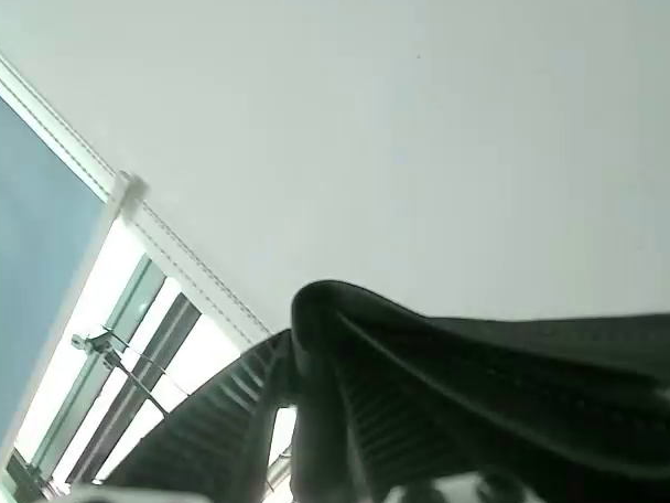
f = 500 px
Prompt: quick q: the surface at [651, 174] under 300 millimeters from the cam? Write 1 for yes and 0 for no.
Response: 0

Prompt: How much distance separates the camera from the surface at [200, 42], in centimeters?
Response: Approximately 62.1 centimeters

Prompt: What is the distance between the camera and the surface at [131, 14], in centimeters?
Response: Approximately 65.6 centimeters

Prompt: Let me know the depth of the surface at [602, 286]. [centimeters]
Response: Approximately 47.3 centimeters

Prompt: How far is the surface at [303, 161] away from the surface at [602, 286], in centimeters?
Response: Approximately 34.1 centimeters

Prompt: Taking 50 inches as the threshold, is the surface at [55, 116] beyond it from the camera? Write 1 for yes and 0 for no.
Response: 0

